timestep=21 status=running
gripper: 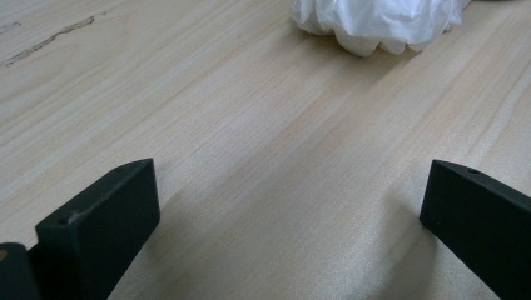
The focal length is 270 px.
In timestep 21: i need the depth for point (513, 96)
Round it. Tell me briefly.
Point (513, 96) sits about 12 cm away.
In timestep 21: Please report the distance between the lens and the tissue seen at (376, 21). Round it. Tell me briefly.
The tissue seen at (376, 21) sits about 10 cm away.
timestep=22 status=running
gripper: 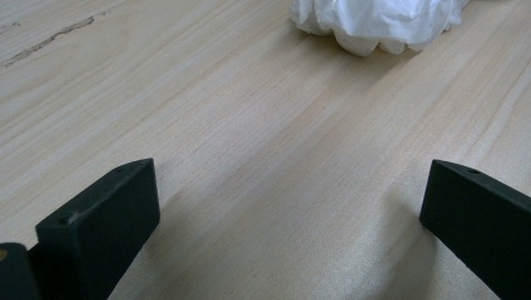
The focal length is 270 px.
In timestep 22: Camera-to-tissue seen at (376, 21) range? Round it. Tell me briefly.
The depth is 10 cm.
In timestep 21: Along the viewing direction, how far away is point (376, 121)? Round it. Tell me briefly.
It's about 12 cm away.
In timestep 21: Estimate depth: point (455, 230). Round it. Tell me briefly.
Point (455, 230) sits about 7 cm away.
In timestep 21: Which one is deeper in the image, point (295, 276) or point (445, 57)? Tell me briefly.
Point (445, 57), I'd say.
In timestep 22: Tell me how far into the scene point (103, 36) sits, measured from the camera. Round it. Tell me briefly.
14 cm from the camera.
